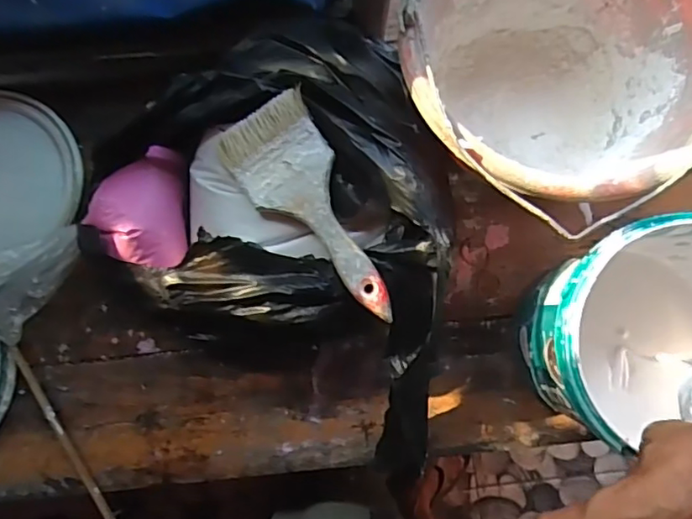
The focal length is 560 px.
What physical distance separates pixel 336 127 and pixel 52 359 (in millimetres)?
346

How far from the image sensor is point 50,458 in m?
0.513

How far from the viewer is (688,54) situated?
0.446 meters

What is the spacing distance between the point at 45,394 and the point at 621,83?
59.9 cm

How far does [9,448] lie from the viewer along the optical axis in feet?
1.685

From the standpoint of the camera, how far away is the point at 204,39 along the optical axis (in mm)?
504

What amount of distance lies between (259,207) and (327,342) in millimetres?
153

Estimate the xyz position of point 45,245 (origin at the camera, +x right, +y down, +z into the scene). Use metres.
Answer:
(-0.257, -0.012, 0.476)

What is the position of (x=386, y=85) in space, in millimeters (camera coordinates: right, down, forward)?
(33, -142, 460)

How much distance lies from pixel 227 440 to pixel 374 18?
1.296 ft

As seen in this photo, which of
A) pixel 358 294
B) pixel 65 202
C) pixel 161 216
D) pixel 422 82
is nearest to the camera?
pixel 422 82

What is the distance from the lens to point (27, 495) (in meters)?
0.511

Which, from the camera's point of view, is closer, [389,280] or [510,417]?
[389,280]

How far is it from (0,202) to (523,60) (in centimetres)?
52.8

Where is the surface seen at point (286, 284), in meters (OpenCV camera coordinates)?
(-0.045, 0.019, 0.423)

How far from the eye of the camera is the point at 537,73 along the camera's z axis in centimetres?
55.4

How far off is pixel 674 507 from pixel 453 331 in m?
0.276

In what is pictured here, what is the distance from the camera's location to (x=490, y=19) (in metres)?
0.537

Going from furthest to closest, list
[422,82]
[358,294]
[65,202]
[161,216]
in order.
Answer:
1. [65,202]
2. [161,216]
3. [358,294]
4. [422,82]

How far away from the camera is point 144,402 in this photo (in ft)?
1.698

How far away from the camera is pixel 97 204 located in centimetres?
47.1

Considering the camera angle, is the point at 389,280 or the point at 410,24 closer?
the point at 410,24

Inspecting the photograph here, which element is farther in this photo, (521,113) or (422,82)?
(521,113)
